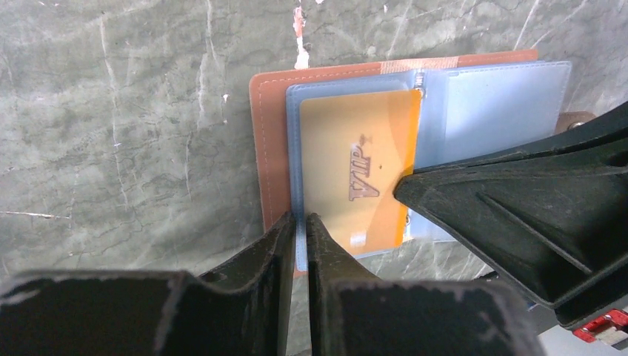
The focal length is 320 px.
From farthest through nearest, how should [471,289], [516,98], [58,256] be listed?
[516,98] > [58,256] > [471,289]

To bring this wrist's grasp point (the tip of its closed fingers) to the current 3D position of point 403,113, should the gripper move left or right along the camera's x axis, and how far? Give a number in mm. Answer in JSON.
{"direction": "right", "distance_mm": 47}

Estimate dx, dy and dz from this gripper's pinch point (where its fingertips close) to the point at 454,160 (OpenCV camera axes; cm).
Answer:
(8.0, -2.8, 1.8)

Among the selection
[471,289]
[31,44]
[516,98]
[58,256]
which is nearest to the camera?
[471,289]

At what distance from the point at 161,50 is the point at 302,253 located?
109 mm

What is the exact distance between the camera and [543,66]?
0.17 meters

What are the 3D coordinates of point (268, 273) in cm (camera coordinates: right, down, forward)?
(-1.1, 2.3, 7.8)

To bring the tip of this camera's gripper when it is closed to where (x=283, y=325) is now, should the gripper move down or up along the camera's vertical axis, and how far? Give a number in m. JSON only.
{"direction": "down", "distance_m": 0.028}

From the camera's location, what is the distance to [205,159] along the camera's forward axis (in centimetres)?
12.8

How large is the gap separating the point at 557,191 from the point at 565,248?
23 mm

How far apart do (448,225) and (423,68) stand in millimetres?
74

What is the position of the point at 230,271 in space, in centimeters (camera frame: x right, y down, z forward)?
(-2.0, 2.3, 7.9)

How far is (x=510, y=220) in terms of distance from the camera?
13.6 cm

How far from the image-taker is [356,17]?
5.13 inches

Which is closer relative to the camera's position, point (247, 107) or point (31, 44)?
point (31, 44)

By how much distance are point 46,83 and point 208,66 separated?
0.162 ft

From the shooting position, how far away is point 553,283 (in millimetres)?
133

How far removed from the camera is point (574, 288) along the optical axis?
125 mm

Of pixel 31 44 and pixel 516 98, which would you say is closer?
pixel 31 44

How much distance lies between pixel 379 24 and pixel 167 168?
106mm

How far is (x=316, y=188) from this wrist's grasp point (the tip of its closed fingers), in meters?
0.02

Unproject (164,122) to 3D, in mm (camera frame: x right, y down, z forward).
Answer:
(-55, -21, 116)

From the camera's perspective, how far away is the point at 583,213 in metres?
0.12

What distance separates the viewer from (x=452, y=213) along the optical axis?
0.15 meters

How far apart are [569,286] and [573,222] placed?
26 millimetres

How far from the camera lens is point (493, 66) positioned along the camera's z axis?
160 millimetres
